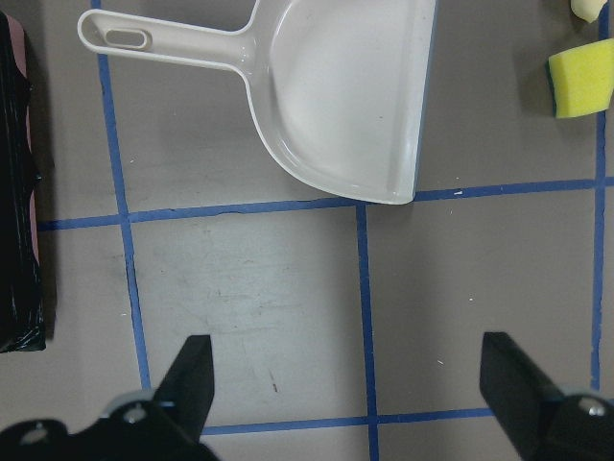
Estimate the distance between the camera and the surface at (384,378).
47.7 centimeters

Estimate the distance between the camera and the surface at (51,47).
42.9 centimeters

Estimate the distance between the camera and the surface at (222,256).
45.8 centimeters

